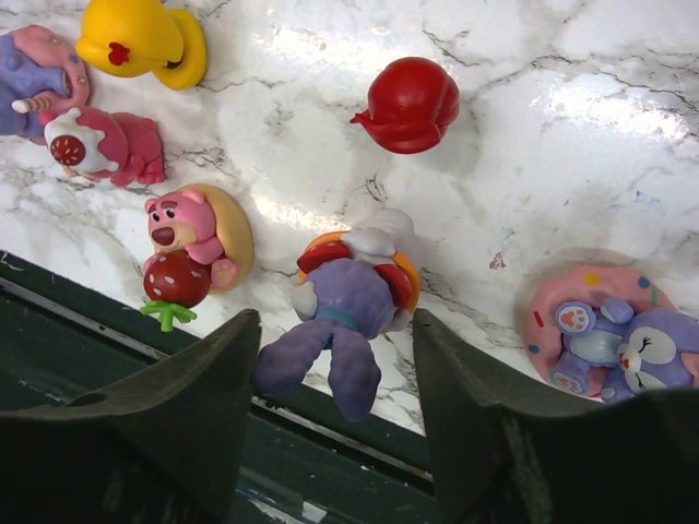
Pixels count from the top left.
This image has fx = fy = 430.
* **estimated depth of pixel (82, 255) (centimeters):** 28
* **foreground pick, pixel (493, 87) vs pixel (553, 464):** pixel (553, 464)
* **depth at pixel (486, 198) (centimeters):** 20
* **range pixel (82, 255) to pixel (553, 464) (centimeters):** 31
